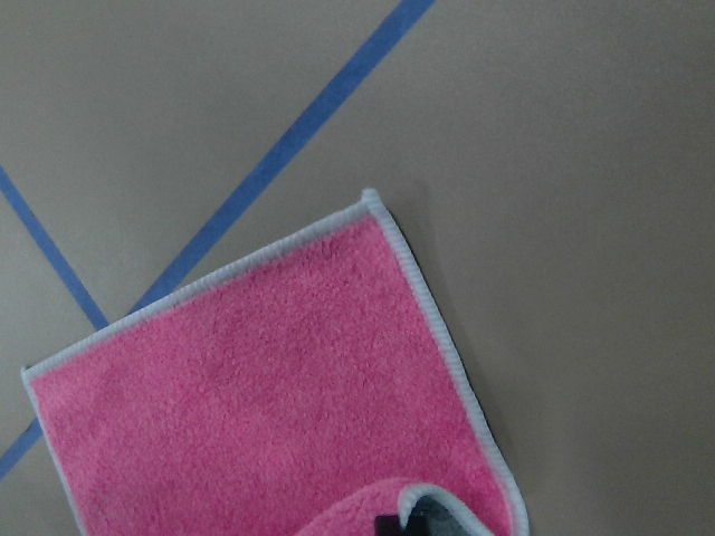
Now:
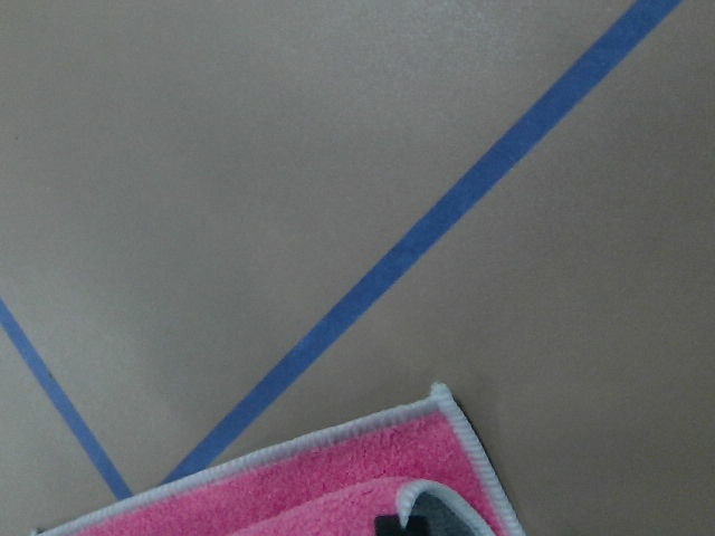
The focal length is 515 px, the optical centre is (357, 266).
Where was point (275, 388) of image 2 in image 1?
[233, 211]
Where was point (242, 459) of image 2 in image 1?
[204, 279]
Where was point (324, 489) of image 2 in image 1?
[275, 299]
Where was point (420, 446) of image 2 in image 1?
[356, 251]
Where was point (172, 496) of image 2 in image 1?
[143, 320]
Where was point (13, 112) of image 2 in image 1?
out of view
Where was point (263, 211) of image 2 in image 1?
[224, 45]
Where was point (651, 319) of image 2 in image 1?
[560, 122]
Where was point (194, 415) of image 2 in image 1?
[162, 244]
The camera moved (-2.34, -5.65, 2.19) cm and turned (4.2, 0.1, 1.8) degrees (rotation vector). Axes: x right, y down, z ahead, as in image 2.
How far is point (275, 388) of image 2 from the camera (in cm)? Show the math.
Same point in image 1: (233, 211)
Lens distortion: small
Corrected for the turn = (233, 211) rotated by (-4.2, -0.1, -1.8) degrees = (232, 253)
Parallax in y = 253 - 388 = -135 px
Pixels from centre = 253 - 266 = -13 px
Depth = (focal length * move down - pixels from centre * move ahead) / parallax = (515 * (-5.65) - (-13) * 2.19) / (-135) = (-2909.75 - (-28.47)) / (-135) = -2881.28 / (-135) = 21.3 cm
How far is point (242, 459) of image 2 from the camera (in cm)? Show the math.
Same point in image 1: (204, 279)
Lens distortion: small
Corrected for the turn = (204, 279) rotated by (-4.2, -0.1, -1.8) degrees = (203, 322)
Parallax in y = 322 - 459 = -137 px
Pixels from centre = 322 - 266 = 56 px
Depth = (focal length * move down - pixels from centre * move ahead) / parallax = (515 * (-5.65) - 56 * 2.19) / (-137) = (-2909.75 - 122.64) / (-137) = -3032.39 / (-137) = 22.1 cm
